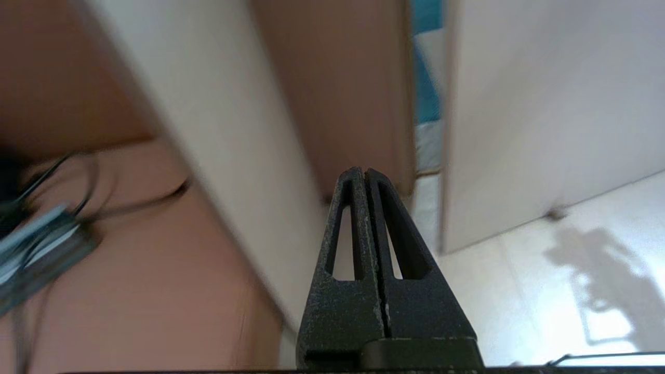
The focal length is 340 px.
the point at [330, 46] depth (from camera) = 77.8 centimetres
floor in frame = True
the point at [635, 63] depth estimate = 57.7 centimetres
